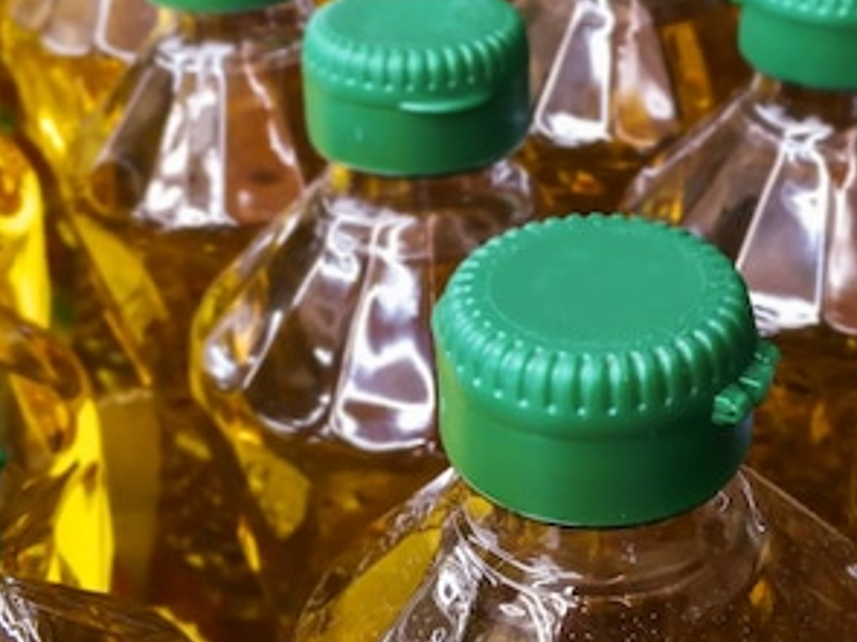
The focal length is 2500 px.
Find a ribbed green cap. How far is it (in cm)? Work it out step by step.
Position in the image: (599, 370)
Endpoints: (440, 367), (771, 376)
Span in the image = √((771 - 440)² + (376 - 367)²) = 331 px
Real span ≈ 3.5 cm
Distance = focal length × real span / span in the image = 2500 × 3.5 / 331 = 26.4 cm
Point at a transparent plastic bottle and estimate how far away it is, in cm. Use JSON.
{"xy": [843, 190], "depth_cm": 36.2}
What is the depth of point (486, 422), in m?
0.26
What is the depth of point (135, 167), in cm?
40.7
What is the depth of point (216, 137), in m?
0.40
